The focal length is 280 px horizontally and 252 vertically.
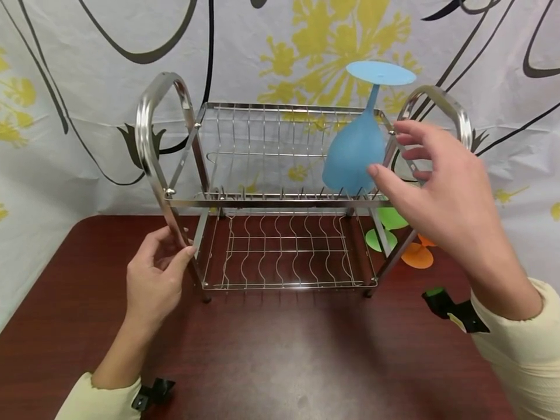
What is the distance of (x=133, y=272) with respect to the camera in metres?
0.34

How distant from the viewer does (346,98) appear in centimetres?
45.5

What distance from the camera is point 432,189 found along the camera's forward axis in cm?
21.5

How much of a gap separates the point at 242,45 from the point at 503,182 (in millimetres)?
620

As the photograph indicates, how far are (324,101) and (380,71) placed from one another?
17.0 cm

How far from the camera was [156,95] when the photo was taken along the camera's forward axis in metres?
0.28

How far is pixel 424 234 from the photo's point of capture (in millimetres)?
221

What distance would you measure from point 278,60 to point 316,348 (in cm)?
51.5

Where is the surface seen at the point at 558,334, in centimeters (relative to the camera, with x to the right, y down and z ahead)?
(21.4, 10.6, 20.1)

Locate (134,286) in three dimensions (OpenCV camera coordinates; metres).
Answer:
(-0.166, 0.098, 0.332)

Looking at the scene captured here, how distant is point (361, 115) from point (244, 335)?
0.43 m

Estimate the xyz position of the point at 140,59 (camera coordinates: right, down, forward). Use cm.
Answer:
(-18.6, -22.5, 38.7)

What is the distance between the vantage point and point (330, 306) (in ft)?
1.73

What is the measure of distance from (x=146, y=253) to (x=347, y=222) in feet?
1.50

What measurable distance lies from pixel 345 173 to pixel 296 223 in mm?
283

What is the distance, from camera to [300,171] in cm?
57.6

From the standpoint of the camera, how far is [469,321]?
244 millimetres

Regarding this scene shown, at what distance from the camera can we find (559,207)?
1.698 feet
